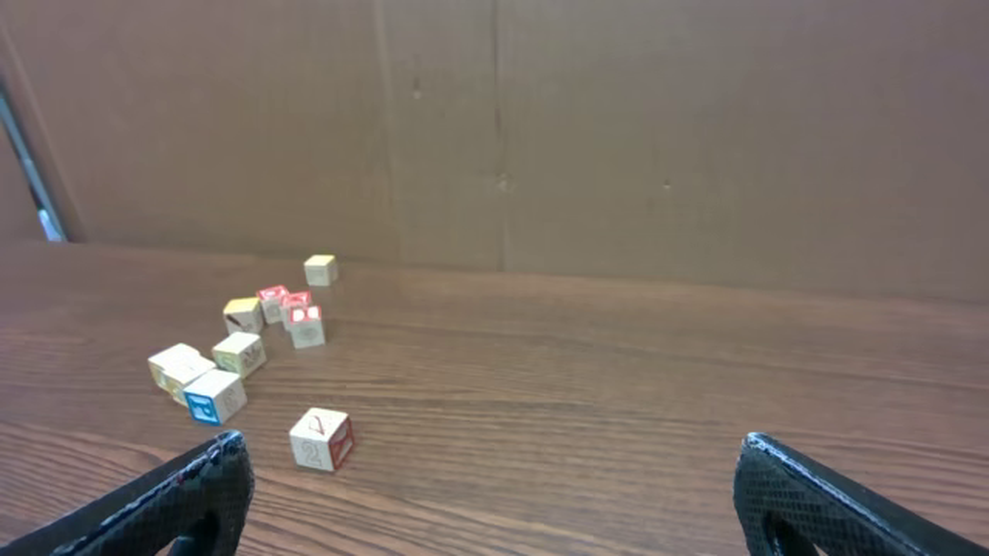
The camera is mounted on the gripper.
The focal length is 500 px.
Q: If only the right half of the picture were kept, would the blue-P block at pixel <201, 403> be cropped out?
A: yes
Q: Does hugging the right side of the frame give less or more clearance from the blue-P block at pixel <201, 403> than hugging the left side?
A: more
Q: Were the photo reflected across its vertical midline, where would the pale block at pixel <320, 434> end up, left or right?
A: right
